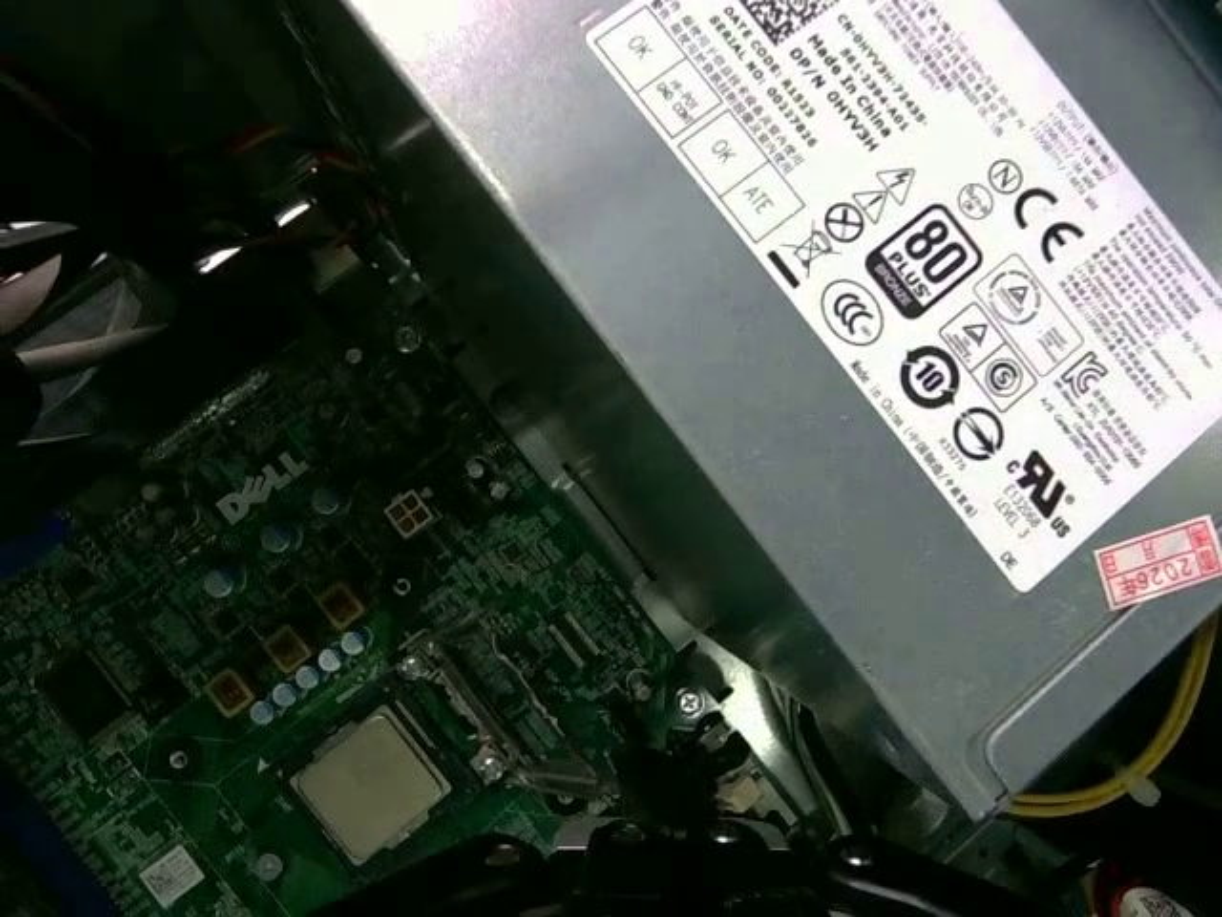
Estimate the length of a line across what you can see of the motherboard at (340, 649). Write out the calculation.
Real span ≈ 15.9 cm
Edges: (73, 847), (551, 494)
Span in the image = √((551 − 73)² + (847 − 494)²) = 594 px
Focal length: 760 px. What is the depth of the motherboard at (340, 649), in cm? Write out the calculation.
Distance from the camera = focal length × real span / span in the image = 760 × 15.9 / 594 = 20.3 cm
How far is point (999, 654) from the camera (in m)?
0.082
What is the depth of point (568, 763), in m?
0.215
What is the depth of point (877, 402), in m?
0.082
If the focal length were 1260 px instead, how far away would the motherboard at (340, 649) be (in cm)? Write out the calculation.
Distance from the camera = focal length × real span / span in the image = 1260 × 15.9 / 594 = 33.7 cm
